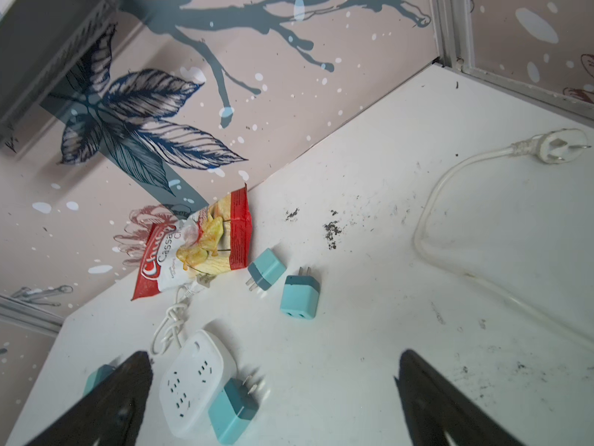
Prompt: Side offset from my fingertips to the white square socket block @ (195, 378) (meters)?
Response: Left 0.099 meters

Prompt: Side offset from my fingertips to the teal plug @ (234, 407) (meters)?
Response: Left 0.041 meters

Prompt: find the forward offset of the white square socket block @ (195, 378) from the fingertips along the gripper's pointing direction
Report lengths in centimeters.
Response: 13.9 centimeters

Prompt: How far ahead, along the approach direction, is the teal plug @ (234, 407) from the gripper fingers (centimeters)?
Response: 9.6 centimeters

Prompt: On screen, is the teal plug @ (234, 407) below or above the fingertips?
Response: Below

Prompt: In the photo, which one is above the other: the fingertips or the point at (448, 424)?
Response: The fingertips

